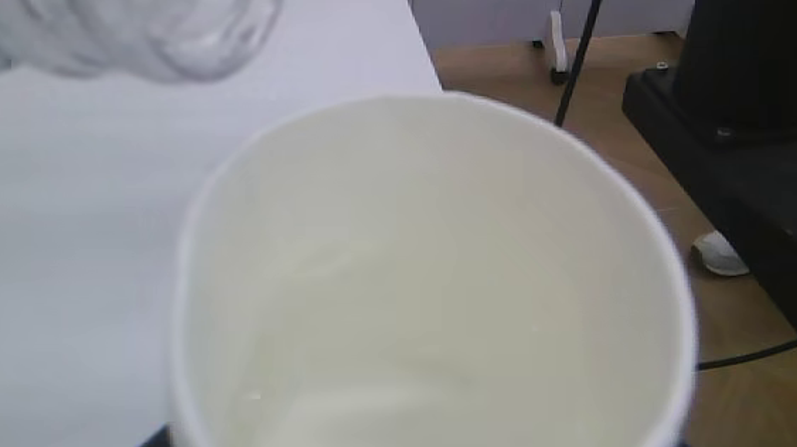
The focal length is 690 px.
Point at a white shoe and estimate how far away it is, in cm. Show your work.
Pixel: (722, 259)
Edges: (702, 237), (735, 276)
Size in pixels = √((735 - 702)² + (276 - 237)²) = 51 px
Actual size ≈ 10.2 cm
Distance from the camera = focal length × actual size / size in pixels = 690 × 10.2 / 51 = 138.0 cm
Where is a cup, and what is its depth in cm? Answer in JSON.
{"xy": [360, 174], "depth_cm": 11.7}
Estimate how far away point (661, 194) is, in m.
1.666
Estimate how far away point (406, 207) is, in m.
0.122
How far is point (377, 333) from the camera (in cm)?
13.6
